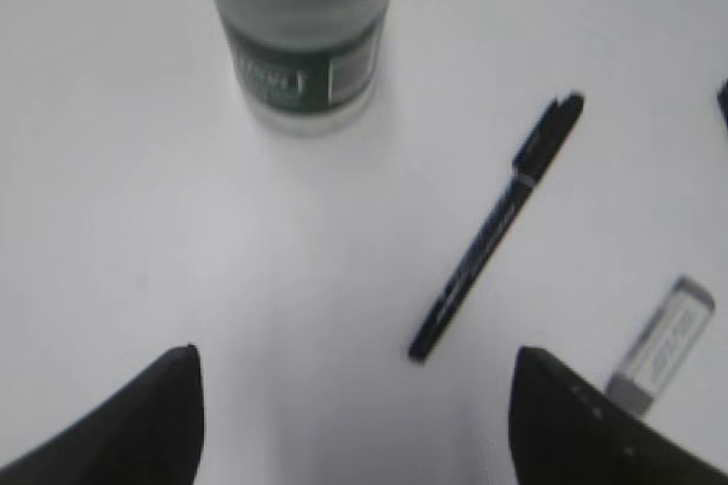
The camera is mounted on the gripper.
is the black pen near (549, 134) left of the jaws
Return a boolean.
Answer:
false
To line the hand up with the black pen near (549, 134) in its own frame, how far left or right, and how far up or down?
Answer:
3.3 inches to the right and 0.8 inches up
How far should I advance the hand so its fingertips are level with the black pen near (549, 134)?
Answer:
5.8 inches
